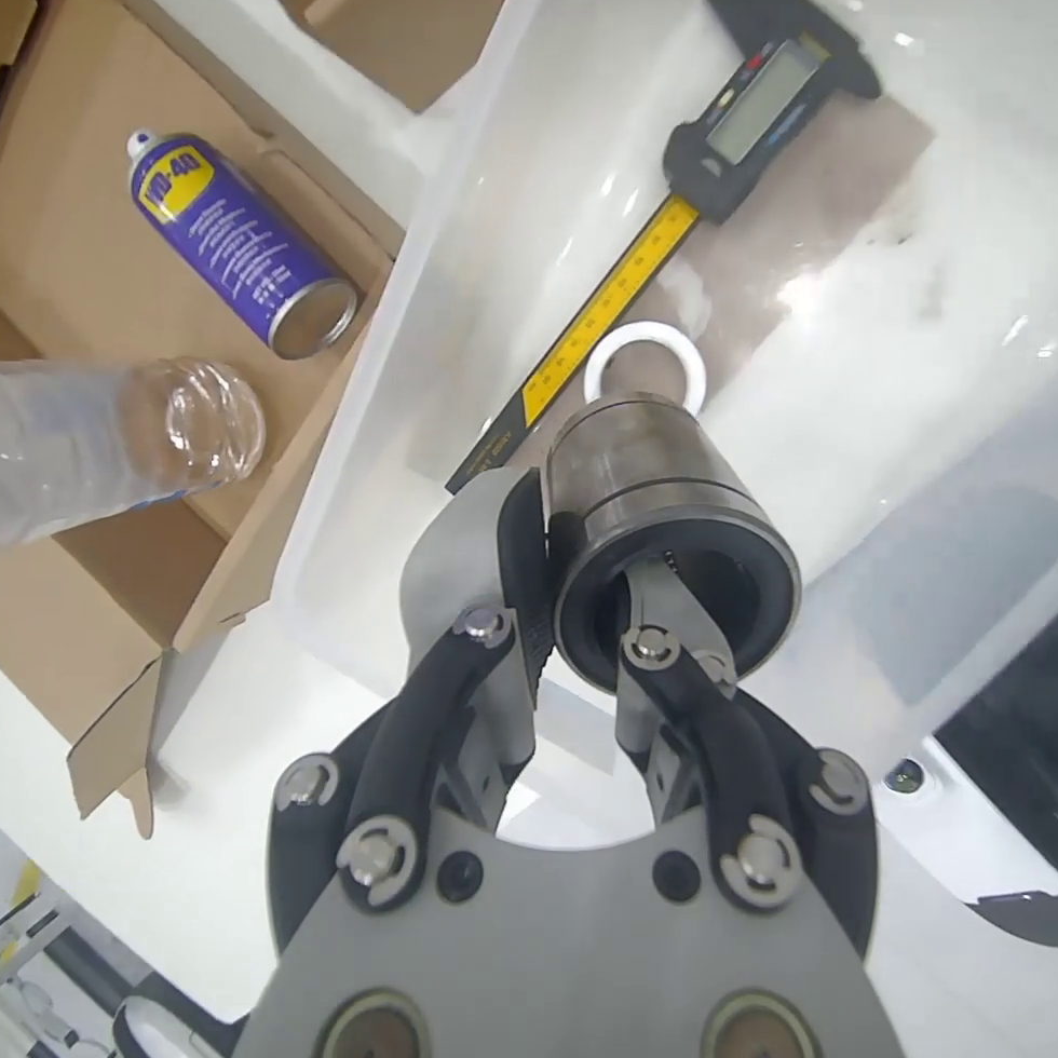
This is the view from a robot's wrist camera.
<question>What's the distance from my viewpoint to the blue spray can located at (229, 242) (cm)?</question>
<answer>19.9 cm</answer>
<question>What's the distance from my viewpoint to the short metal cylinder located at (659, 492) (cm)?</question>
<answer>11.4 cm</answer>
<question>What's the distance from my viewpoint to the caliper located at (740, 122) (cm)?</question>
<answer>17.5 cm</answer>
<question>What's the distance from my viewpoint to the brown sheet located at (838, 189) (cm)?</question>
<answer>18.9 cm</answer>
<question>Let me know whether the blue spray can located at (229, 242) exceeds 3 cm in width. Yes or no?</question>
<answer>Yes</answer>
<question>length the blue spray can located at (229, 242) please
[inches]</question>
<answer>4.7 in</answer>
